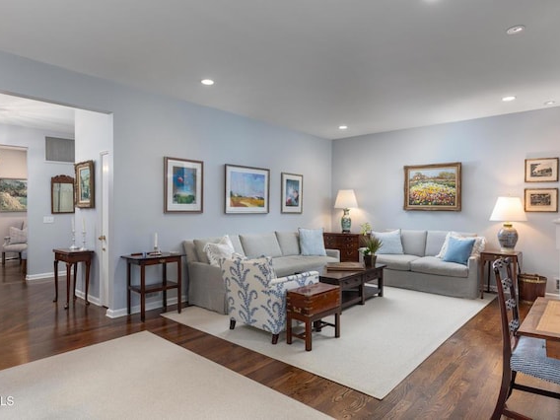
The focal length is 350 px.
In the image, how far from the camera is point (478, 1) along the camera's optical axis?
2455 millimetres

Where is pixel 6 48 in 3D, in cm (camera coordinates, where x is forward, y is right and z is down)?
(336, -255, -151)

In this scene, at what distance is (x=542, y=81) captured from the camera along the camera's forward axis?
399 cm

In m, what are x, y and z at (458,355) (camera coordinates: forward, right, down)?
(3.14, 1.61, 1.31)

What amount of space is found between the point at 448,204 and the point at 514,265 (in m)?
1.58

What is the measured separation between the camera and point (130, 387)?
261cm

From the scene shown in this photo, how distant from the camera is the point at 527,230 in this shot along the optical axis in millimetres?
5318

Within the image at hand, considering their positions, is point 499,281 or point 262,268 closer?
point 499,281

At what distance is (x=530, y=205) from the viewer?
17.3ft

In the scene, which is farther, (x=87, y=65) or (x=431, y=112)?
(x=431, y=112)

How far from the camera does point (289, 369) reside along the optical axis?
2894 millimetres

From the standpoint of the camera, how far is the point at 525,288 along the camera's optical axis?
4.93 meters

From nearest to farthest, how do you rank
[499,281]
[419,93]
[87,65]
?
[499,281] → [87,65] → [419,93]

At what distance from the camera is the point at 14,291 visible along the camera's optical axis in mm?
5564

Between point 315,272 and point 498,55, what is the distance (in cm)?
277

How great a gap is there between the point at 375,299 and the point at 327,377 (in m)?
2.48

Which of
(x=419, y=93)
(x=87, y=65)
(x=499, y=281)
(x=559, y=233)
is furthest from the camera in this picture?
(x=419, y=93)

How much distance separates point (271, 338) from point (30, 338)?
2411mm

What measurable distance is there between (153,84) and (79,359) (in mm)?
3064

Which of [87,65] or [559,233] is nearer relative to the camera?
[559,233]

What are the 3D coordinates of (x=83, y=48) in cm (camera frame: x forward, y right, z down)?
(332, -182, -150)

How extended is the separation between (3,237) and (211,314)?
7064 mm

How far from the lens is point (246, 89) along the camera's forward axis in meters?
4.42
